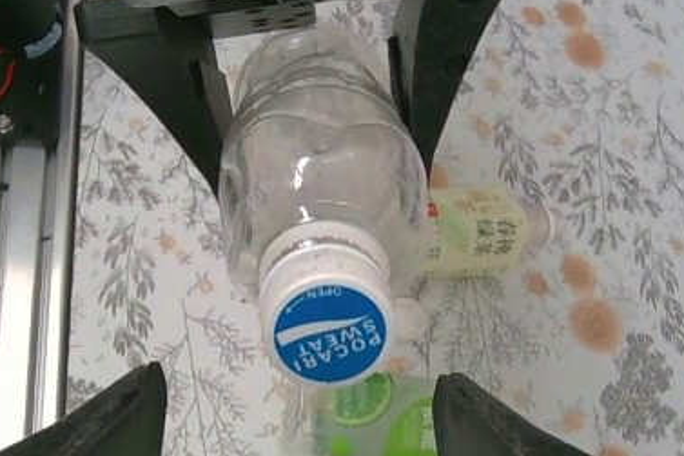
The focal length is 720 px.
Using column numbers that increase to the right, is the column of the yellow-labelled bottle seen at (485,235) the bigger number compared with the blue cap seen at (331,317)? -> yes
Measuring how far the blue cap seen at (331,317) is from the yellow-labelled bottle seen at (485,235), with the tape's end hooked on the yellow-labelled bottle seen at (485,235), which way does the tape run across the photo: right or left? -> left
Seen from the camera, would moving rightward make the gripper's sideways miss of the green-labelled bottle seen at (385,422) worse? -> no
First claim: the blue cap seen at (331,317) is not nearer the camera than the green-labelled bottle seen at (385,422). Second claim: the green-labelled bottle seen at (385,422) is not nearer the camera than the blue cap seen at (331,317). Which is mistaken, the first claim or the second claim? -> the first claim
